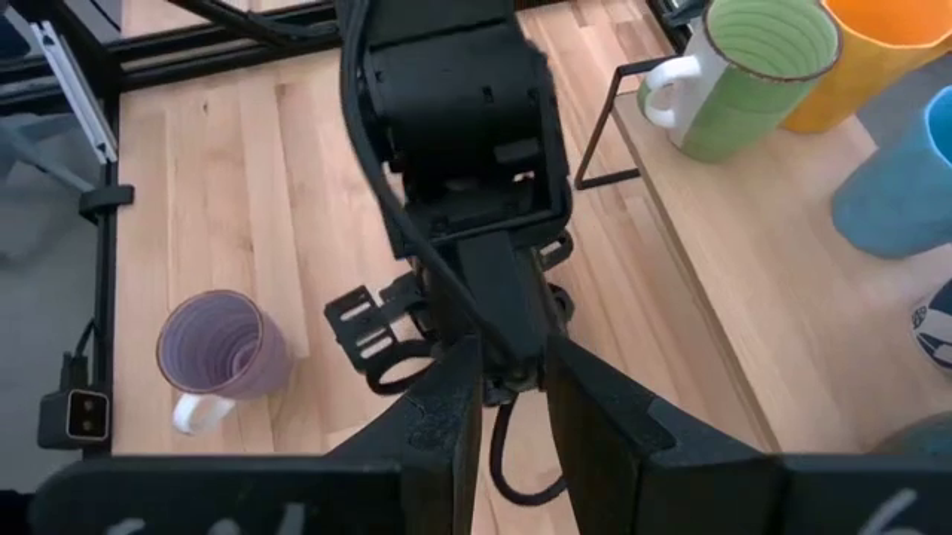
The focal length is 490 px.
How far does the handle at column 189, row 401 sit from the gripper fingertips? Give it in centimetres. Around 36.7 centimetres
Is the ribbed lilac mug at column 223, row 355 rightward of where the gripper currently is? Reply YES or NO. NO
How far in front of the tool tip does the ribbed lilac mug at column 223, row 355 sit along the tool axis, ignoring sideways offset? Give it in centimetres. Around 30.4 centimetres
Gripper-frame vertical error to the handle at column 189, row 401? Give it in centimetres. Down 17.5 centimetres
